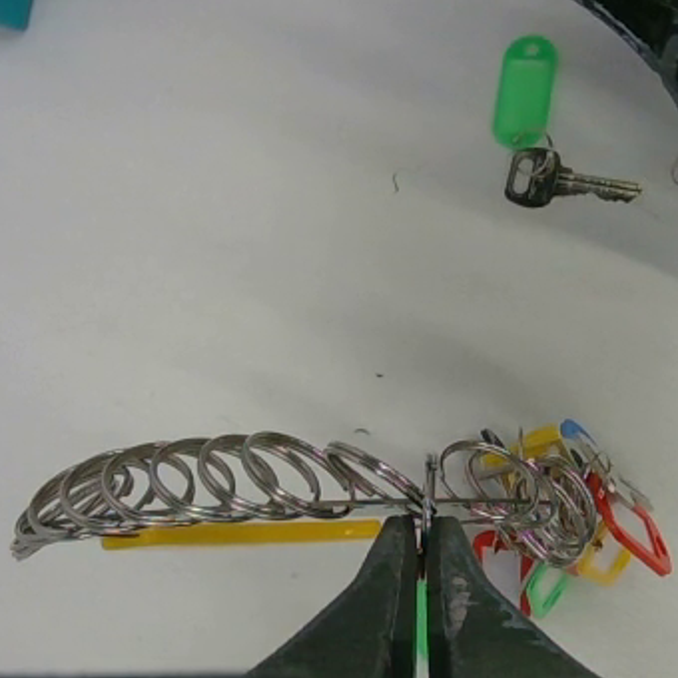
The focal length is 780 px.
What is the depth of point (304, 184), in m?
0.331
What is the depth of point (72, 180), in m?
0.359
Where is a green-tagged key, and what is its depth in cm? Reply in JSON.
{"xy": [523, 112], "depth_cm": 30.8}
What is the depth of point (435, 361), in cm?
30.9
